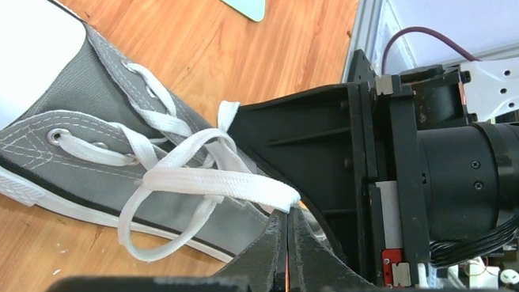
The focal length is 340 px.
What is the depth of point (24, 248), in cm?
17.1
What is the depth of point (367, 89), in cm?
16.2
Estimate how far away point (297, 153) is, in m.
0.179
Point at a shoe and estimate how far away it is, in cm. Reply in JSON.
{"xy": [76, 136], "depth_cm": 15.2}
